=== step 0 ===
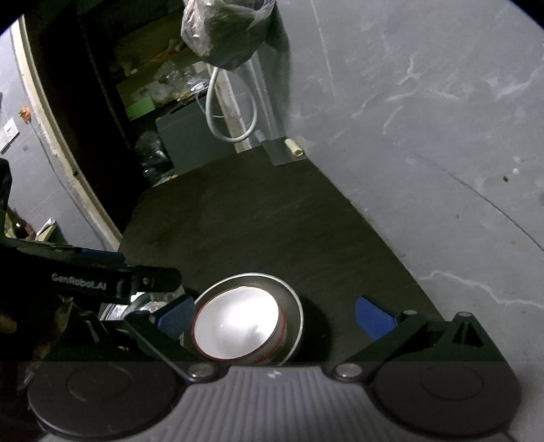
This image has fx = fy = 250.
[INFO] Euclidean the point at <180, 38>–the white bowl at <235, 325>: 2239 millimetres
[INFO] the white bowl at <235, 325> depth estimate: 216 millimetres
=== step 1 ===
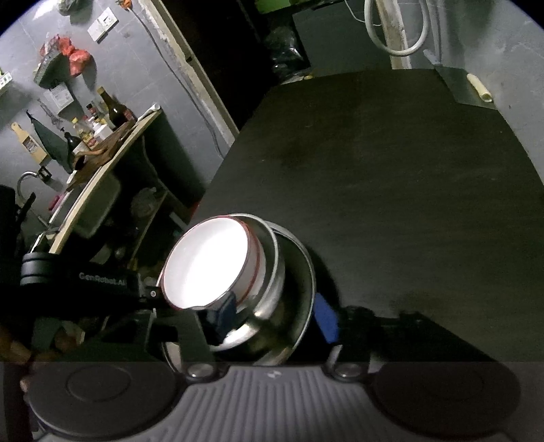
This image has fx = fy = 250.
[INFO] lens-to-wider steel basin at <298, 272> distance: 174 millimetres
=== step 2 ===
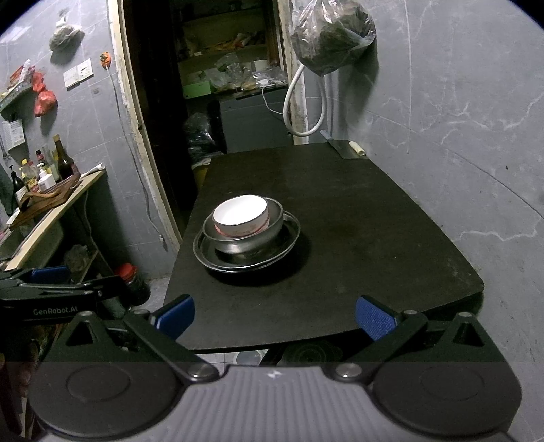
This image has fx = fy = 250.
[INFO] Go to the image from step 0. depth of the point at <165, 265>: 404 millimetres
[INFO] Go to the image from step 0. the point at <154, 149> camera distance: 1747 millimetres
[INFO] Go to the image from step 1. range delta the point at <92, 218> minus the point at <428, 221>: 598 millimetres
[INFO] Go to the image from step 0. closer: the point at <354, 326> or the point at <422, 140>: The point at <422, 140>
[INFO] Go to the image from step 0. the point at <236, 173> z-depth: 603 millimetres
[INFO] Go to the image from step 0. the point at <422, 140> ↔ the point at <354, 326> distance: 197 millimetres
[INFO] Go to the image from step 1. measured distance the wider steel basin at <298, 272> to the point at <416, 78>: 479 millimetres
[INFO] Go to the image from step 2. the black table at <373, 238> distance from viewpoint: 400 millimetres
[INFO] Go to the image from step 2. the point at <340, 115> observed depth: 845 millimetres
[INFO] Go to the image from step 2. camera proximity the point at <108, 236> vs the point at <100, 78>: The point at <100, 78>
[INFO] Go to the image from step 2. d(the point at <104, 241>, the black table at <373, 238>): 1408 millimetres
